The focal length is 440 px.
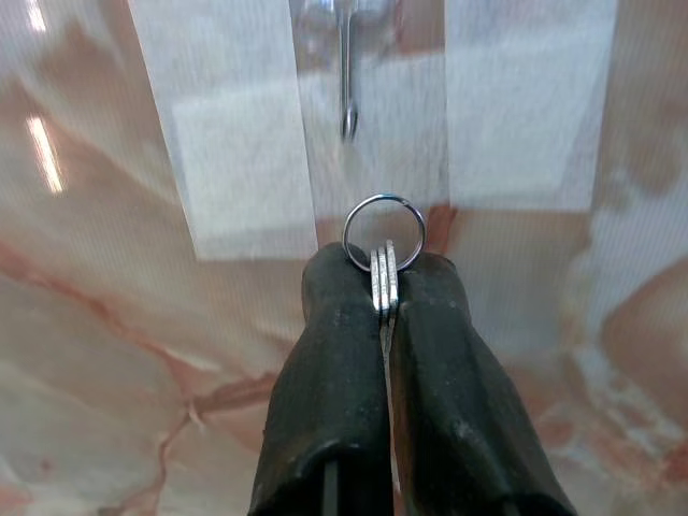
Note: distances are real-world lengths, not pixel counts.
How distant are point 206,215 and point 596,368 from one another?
11.6 centimetres

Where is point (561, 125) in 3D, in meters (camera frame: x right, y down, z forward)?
(0.046, -0.029, 0.093)

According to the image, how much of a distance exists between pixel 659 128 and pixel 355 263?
0.239 ft

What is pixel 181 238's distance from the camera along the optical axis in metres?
0.112

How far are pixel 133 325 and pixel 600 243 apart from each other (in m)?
0.129

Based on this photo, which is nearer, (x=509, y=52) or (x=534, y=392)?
(x=509, y=52)

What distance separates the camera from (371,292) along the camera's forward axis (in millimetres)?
97

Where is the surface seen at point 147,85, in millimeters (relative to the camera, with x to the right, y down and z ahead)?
(-44, -38, 95)

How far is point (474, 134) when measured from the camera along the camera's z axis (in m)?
0.095

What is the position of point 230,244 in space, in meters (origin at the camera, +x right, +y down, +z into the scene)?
(-0.030, -0.003, 0.112)

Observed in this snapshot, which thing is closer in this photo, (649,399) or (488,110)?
(488,110)

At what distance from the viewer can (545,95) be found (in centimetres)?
9.1

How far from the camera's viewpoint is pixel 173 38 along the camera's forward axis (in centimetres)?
9.0

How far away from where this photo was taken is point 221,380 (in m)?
0.136

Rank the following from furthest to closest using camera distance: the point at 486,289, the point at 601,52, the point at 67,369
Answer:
the point at 67,369 > the point at 486,289 > the point at 601,52

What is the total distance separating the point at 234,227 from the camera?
0.358 feet

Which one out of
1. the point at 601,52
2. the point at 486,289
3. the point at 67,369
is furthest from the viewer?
the point at 67,369

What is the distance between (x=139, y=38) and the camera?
0.298 ft

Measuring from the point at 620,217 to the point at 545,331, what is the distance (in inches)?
1.41

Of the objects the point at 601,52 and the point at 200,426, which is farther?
the point at 200,426

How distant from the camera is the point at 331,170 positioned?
0.330 feet

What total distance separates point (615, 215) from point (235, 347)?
0.351 feet

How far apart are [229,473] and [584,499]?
0.127 metres
